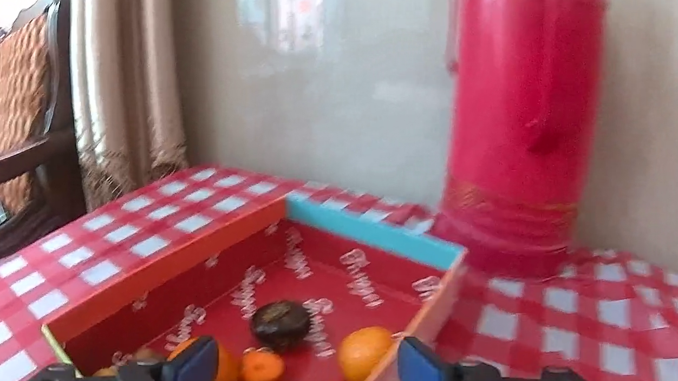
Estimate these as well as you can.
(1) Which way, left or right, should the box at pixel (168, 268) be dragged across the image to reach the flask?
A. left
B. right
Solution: B
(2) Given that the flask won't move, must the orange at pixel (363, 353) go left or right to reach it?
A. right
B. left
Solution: A
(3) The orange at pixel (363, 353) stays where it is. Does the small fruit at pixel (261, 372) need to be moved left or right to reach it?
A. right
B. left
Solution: A
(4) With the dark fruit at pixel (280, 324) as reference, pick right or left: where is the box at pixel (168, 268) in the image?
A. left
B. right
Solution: A
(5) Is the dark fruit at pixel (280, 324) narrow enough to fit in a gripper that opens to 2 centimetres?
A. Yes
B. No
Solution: B
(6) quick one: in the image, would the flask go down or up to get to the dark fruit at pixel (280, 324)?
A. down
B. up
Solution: A
